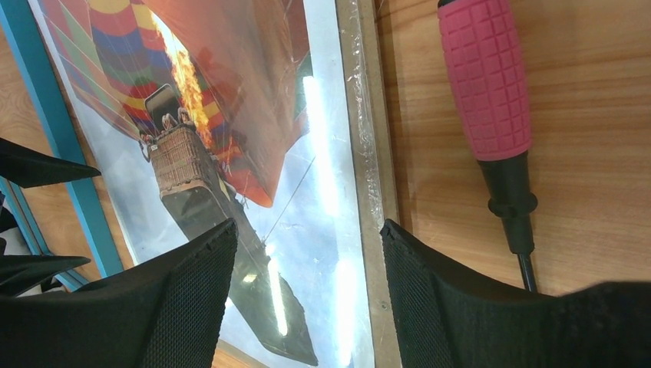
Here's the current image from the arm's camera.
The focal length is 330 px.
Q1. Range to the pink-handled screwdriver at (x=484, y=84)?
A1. approx. 9.9 centimetres

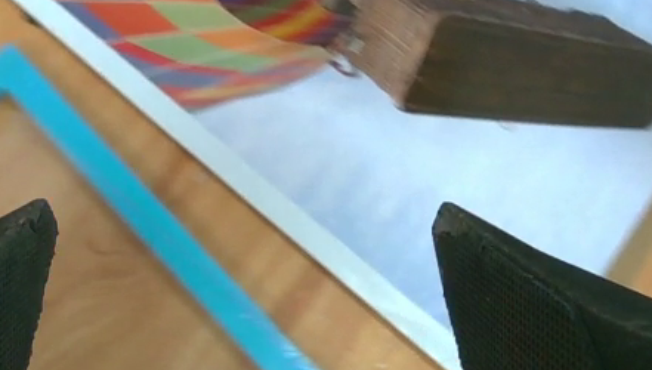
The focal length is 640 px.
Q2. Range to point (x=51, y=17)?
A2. approx. 36.7 centimetres

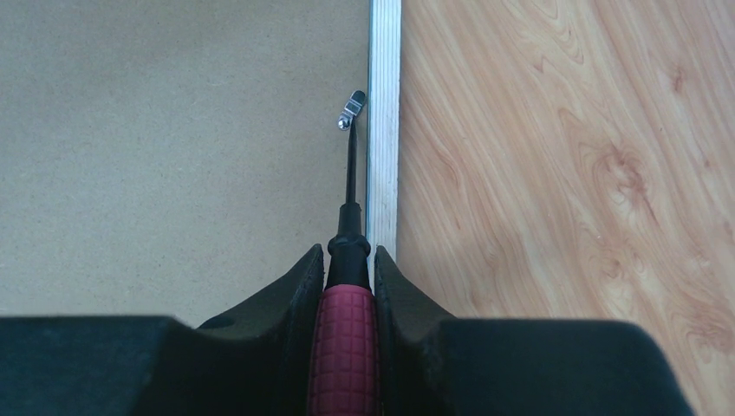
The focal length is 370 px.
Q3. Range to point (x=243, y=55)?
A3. approx. 19.9 centimetres

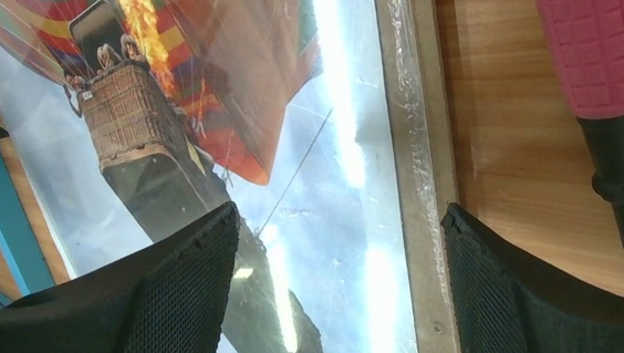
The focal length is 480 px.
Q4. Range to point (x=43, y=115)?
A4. approx. 29.7 centimetres

